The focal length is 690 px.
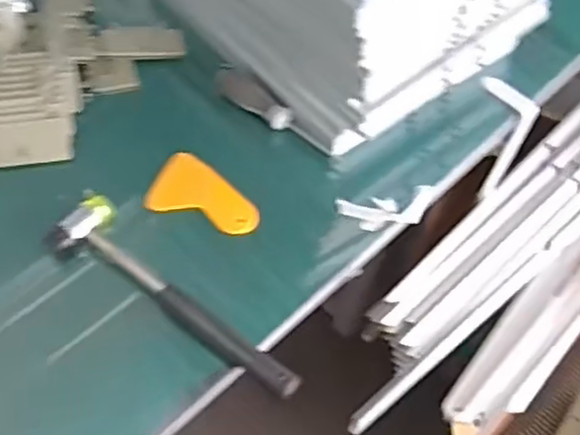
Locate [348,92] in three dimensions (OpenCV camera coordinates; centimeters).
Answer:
(5.2, -11.2, 61.9)

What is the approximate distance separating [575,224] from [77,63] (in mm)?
616

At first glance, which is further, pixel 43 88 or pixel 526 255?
pixel 526 255

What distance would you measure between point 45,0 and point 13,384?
42.1 cm

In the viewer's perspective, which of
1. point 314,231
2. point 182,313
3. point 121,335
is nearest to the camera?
point 182,313

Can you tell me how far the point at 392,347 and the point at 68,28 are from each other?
1.610ft

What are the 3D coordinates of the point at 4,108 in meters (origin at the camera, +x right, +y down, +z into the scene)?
(-0.269, -0.103, 0.641)

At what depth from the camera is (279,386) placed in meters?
0.534

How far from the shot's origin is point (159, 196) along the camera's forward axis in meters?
0.626

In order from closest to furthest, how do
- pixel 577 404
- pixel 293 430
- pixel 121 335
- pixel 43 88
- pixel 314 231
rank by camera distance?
pixel 43 88 < pixel 121 335 < pixel 314 231 < pixel 577 404 < pixel 293 430

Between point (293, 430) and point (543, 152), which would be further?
point (293, 430)

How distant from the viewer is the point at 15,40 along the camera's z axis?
0.705 m

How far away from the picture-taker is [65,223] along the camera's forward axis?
0.590m

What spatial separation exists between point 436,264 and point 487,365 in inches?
4.71

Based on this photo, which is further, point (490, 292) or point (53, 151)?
point (490, 292)

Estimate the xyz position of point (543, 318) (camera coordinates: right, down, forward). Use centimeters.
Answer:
(29.1, 11.5, 81.2)

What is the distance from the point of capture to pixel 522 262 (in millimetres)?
825

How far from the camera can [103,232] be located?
2.017 feet

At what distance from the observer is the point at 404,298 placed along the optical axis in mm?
773

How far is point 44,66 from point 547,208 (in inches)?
23.68

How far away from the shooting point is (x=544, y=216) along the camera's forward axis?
851 millimetres

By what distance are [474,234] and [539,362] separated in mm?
157

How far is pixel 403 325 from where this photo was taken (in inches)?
30.28
